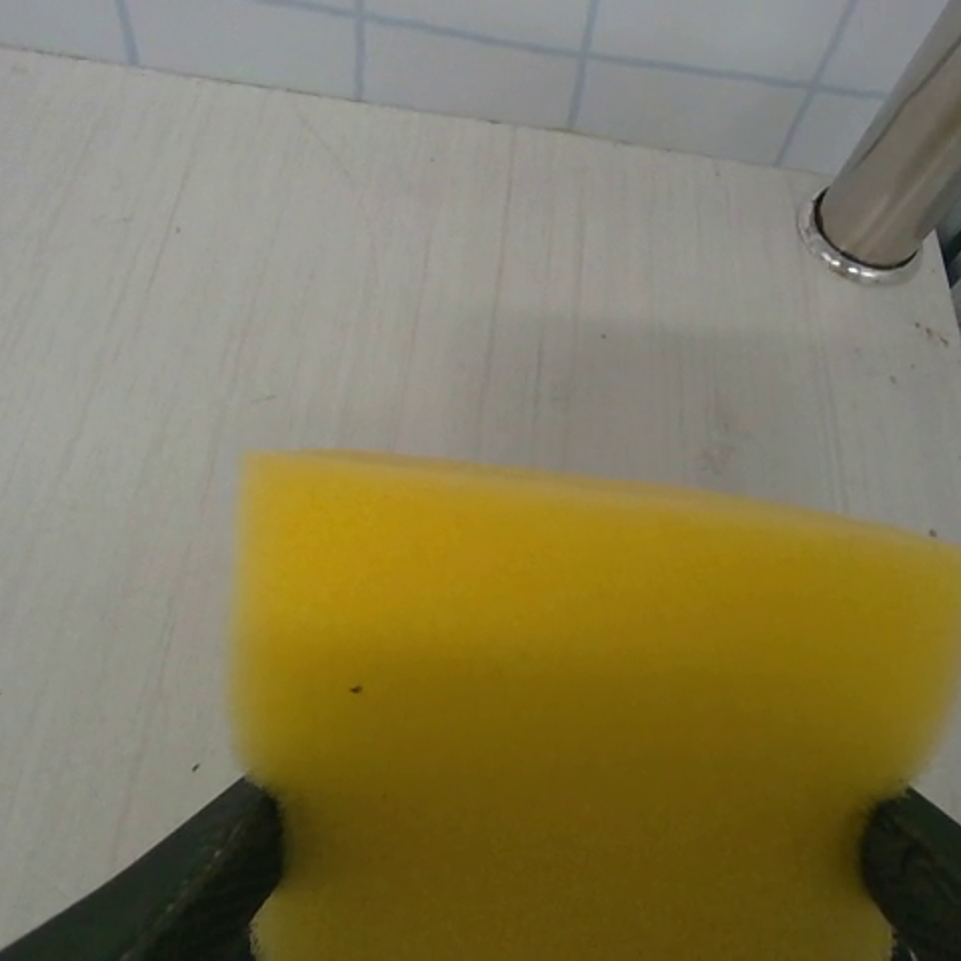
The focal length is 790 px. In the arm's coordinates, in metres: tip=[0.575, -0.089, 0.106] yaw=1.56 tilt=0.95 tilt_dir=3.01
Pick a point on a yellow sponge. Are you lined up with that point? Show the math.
Yellow sponge: at (563, 719)
Going straight down, the gripper lands at: (566, 767)
Error right in the picture ~ -0.004 m
Error up in the picture ~ 0.002 m
Picture right, in the arm's axes = (cos(yaw), sin(yaw)) = (cos(1.56), sin(1.56)) = (0.011, 1.000)
Picture up, in the arm's axes = (-sin(yaw), cos(yaw)) = (-1.000, 0.011)
Move = error right * picture right + error up * picture up = -0.004 * (0.011, 1.000) + 0.002 * (-1.000, 0.011) = (-0.002, -0.004) m
Target = tip + move = (0.575, -0.089) + (-0.002, -0.004) = (0.573, -0.093) m
Length of the move = sqrt((-0.002)**2 + (-0.004)**2) = 0.004 m
Lined up (within 0.02 m)? 0.004 < 0.02, so yes
